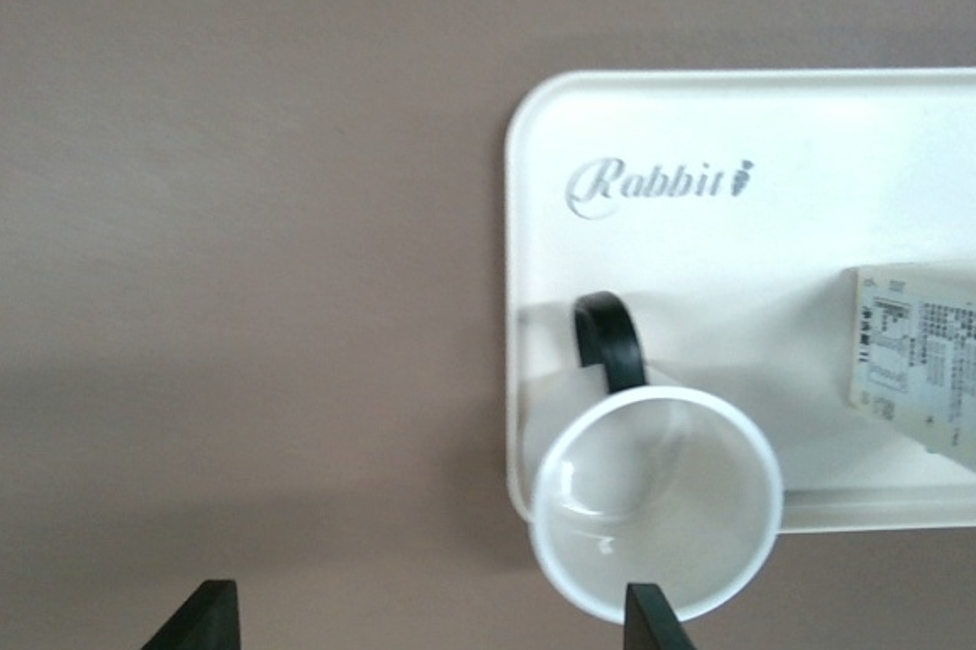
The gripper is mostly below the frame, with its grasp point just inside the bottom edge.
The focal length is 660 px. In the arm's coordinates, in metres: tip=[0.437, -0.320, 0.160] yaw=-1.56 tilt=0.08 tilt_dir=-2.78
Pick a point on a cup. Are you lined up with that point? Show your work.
Cup: at (653, 481)
Where the gripper would land: (442, 440)
Error right in the picture ≈ 0.106 m
Error up in the picture ≈ -0.023 m
Picture right, in the arm's axes = (cos(yaw), sin(yaw)) = (cos(-1.56), sin(-1.56)) = (0.011, -1.000)
Picture up, in the arm's axes = (-sin(yaw), cos(yaw)) = (1.000, 0.011)
Move = error right × picture right + error up × picture up = 0.106 × (0.011, -1.000) + (-0.023) × (1.000, 0.011) = (-0.022, -0.106) m
New position = tip + move = (0.437, -0.320) + (-0.022, -0.106) = (0.415, -0.426) m
Length of the move = √((-0.022)² + (-0.106)²) = 0.108 m
Lined up (within 0.02 m)? 0.108 ≥ 0.02, so no
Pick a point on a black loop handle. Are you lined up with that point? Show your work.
Black loop handle: at (608, 342)
Where the gripper would land: (442, 440)
Error right in the picture ≈ 0.066 m
Error up in the picture ≈ 0.056 m
Picture right, in the arm's axes = (cos(yaw), sin(yaw)) = (cos(-1.56), sin(-1.56)) = (0.011, -1.000)
Picture up, in the arm's axes = (-sin(yaw), cos(yaw)) = (1.000, 0.011)
Move = error right × picture right + error up × picture up = 0.066 × (0.011, -1.000) + 0.056 × (1.000, 0.011) = (0.057, -0.065) m
New position = tip + move = (0.437, -0.320) + (0.057, -0.065) = (0.494, -0.385) m
Length of the move = √(0.057² + (-0.065)²) = 0.086 m
Lined up (within 0.02 m)? 0.086 ≥ 0.02, so no
